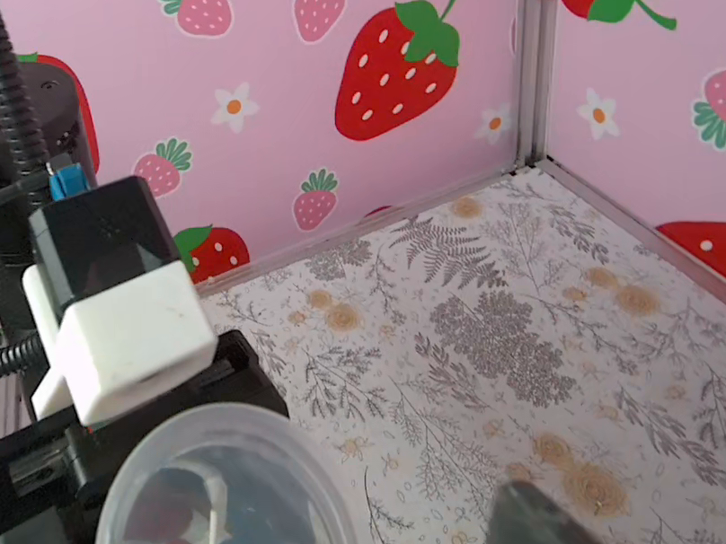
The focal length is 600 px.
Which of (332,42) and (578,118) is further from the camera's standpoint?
(578,118)

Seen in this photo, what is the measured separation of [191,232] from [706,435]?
0.569 m

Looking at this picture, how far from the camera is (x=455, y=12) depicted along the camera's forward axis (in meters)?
0.805

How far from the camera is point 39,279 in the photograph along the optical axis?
5.44 inches

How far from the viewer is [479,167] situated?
3.216 feet

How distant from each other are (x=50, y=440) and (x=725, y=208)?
0.746 meters

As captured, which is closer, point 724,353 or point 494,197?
point 724,353

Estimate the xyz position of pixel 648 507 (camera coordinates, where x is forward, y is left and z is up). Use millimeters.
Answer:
(609, -217, -173)

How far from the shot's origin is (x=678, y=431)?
0.656 metres

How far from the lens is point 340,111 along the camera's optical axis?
812mm

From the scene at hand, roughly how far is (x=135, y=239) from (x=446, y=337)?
24.30 inches

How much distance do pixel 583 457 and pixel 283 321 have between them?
0.323 meters

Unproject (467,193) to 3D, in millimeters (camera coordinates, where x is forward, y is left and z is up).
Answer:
(912, -135, 108)

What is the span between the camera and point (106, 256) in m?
0.134

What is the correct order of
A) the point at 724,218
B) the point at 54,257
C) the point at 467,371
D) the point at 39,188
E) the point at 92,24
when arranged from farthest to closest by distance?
1. the point at 724,218
2. the point at 467,371
3. the point at 92,24
4. the point at 39,188
5. the point at 54,257

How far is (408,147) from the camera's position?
2.952ft

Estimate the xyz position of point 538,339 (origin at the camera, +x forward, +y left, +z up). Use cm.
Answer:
(73.0, -17.2, -6.0)

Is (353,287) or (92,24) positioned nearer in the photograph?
(92,24)

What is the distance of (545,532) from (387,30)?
0.746m

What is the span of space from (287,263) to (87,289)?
0.751 meters

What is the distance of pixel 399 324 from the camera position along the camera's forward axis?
754mm

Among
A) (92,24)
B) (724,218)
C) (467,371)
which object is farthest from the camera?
(724,218)

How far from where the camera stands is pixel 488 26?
841mm
